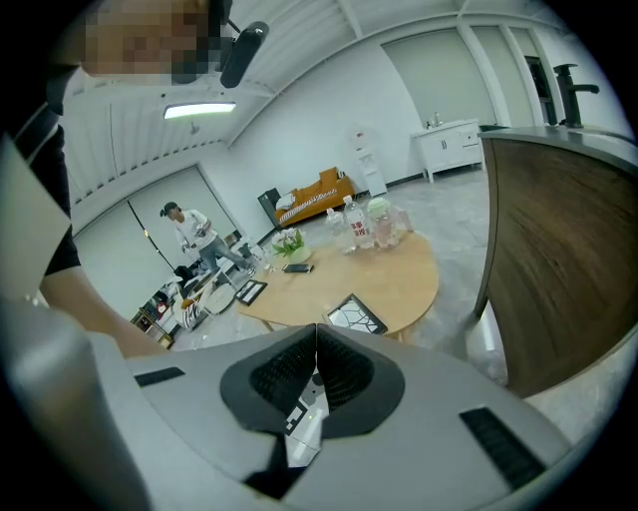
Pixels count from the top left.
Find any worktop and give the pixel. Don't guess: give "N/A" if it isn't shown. (409,274)
